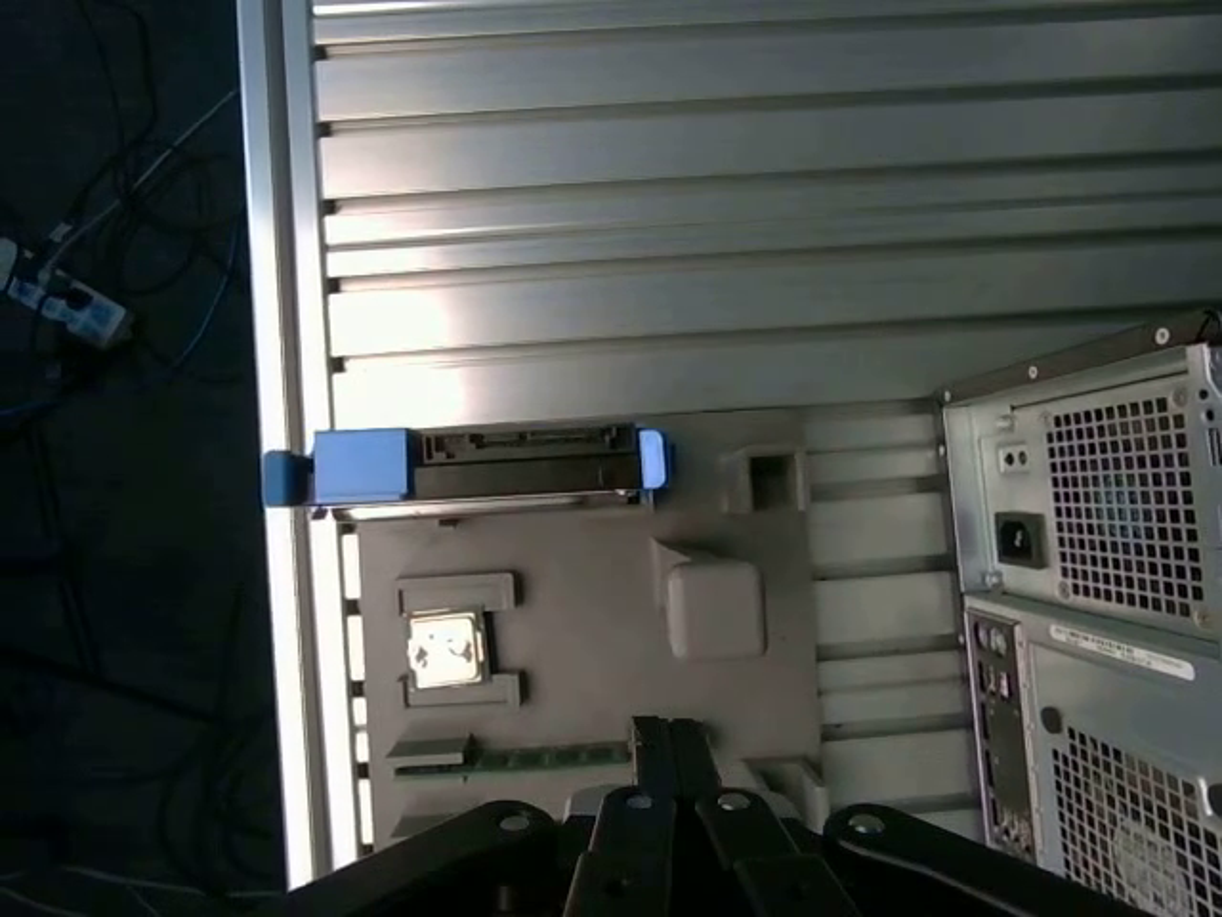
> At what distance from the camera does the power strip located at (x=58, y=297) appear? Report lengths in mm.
1148 mm
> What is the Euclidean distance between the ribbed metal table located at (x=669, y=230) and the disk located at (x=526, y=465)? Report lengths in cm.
20.5 cm
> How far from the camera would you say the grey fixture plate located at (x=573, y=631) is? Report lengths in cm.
36.3 cm
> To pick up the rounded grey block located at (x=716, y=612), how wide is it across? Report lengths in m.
0.030 m
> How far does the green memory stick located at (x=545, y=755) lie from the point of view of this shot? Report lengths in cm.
35.2 cm
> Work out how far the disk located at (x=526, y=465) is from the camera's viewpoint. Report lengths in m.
0.219 m
